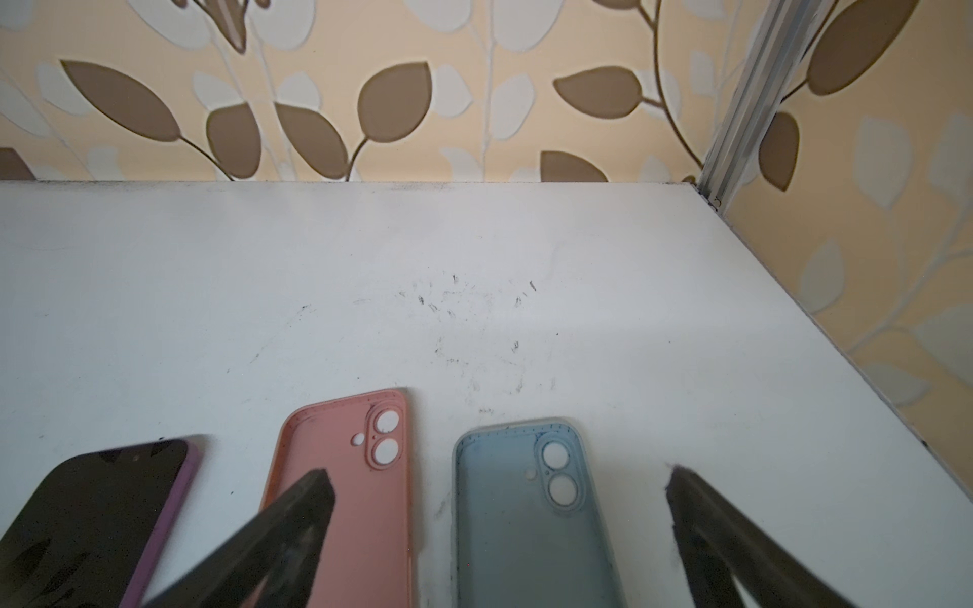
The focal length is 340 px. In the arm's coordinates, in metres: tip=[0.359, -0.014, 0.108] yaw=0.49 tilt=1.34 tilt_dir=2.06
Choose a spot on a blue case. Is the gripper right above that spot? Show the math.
Blue case: pixel (525, 526)
Going straight down, the gripper lands at: (495, 587)
Error right in the picture: about 0.016 m
Error up in the picture: about 0.023 m
Picture right, in the arm's axes = (cos(yaw), sin(yaw)) = (cos(0.49), sin(0.49)) = (0.882, 0.471)
Picture up, in the arm's axes = (-sin(yaw), cos(yaw)) = (-0.471, 0.882)
Move = error right * picture right + error up * picture up = 0.016 * (0.882, 0.471) + 0.023 * (-0.471, 0.882) = (0.003, 0.028) m
Target = tip + move = (0.359, -0.014) + (0.003, 0.028) = (0.362, 0.014) m
Length of the move = sqrt(0.003^2 + 0.028^2) = 0.028 m
Lined up (within 0.02 m)? 0.028 >= 0.02, so no
